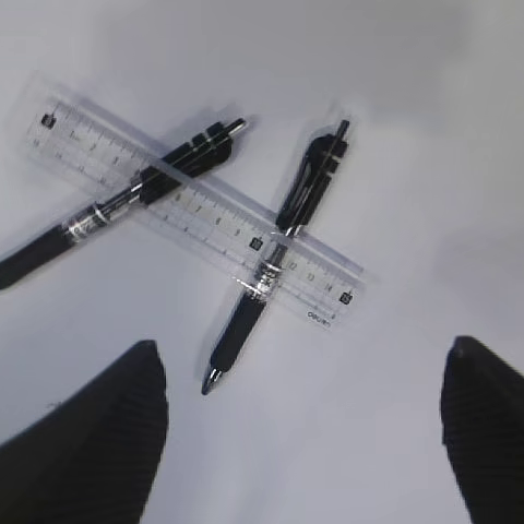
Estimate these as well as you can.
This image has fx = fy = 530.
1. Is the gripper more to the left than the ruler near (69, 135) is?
no
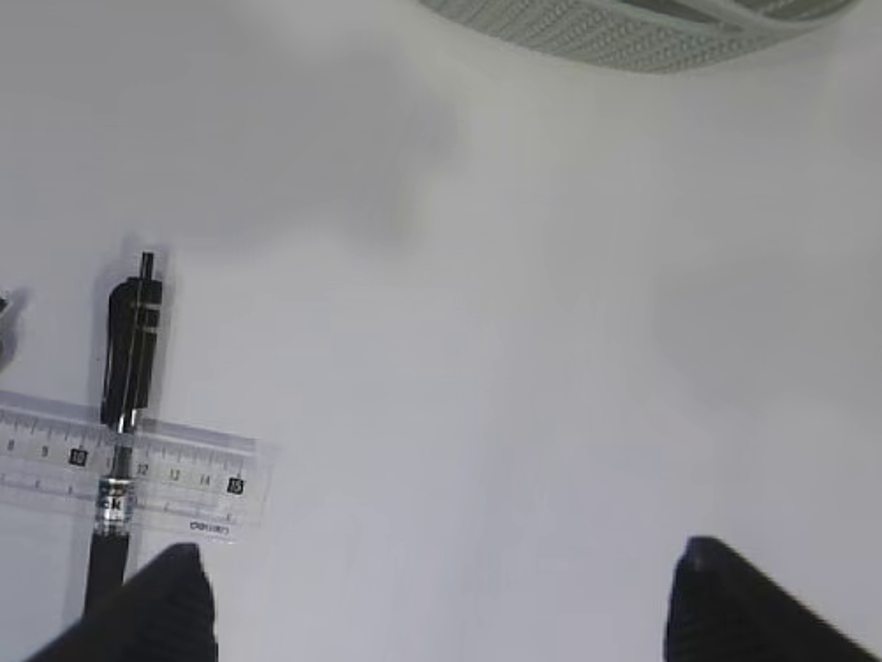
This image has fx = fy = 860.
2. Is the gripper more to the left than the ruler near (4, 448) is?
no
